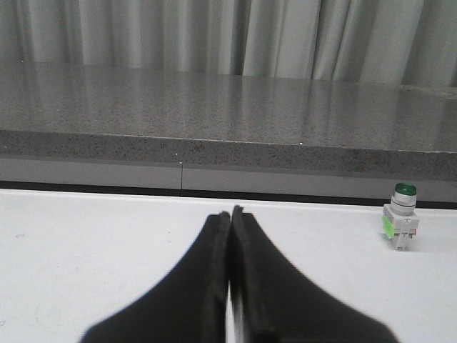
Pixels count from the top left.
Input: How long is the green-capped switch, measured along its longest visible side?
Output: Approximately 0.085 m.
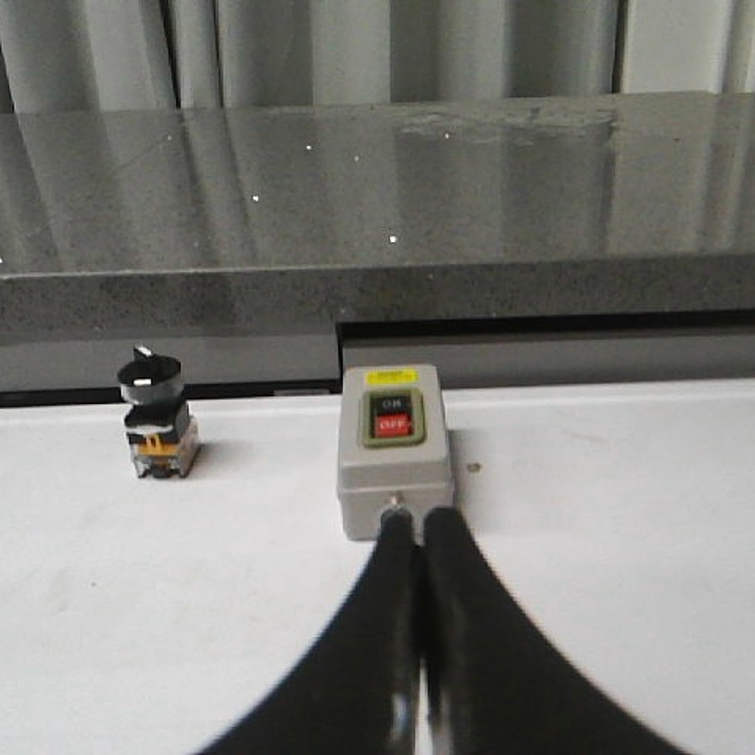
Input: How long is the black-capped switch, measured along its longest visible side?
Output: Approximately 0.075 m.
